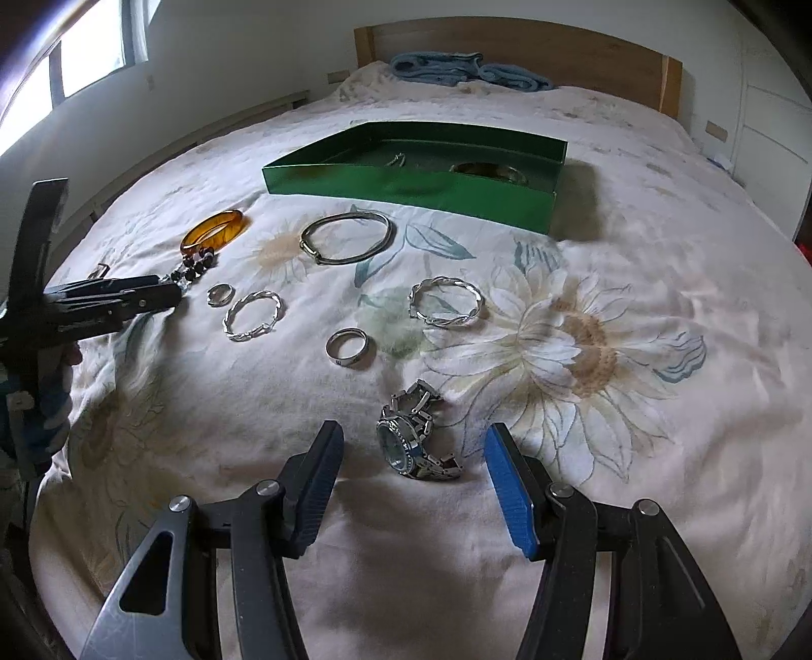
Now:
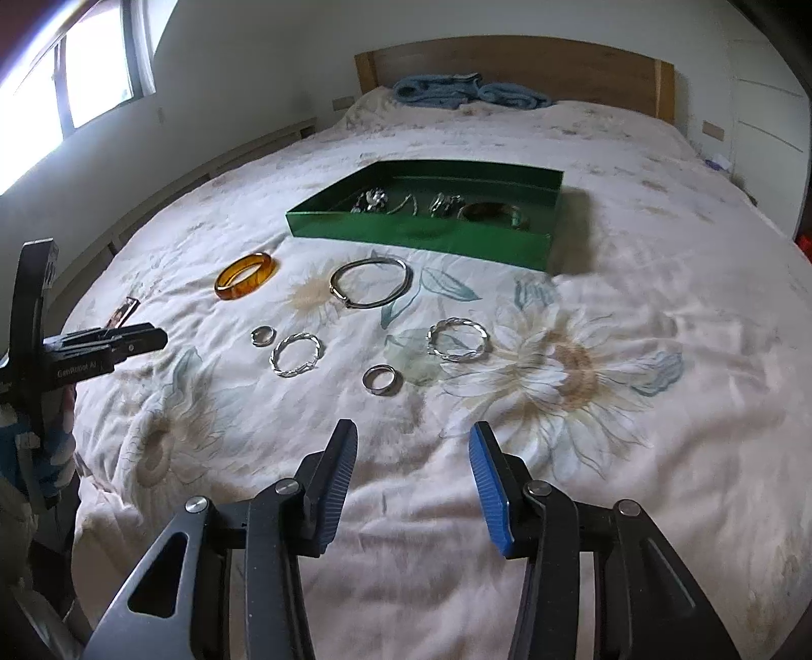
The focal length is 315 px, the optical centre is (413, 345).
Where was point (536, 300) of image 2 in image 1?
[540, 264]
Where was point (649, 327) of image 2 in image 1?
[667, 305]
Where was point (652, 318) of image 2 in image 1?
[669, 296]
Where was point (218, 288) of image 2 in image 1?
[184, 247]
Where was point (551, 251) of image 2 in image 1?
[554, 216]
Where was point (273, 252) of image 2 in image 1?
[246, 209]
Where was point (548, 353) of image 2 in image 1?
[556, 324]
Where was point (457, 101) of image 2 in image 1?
[456, 78]
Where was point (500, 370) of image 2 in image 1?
[498, 341]
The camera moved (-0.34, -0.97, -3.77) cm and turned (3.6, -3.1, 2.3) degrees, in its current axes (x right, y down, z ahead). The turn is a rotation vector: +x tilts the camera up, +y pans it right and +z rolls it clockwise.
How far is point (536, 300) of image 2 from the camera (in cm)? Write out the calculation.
In image 1: (540, 264)
Lens distortion: too large to triangulate
Depth: about 21.6 cm
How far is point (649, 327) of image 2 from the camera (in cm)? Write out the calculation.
In image 1: (667, 305)
Lens distortion: too large to triangulate
Depth: about 18.0 cm
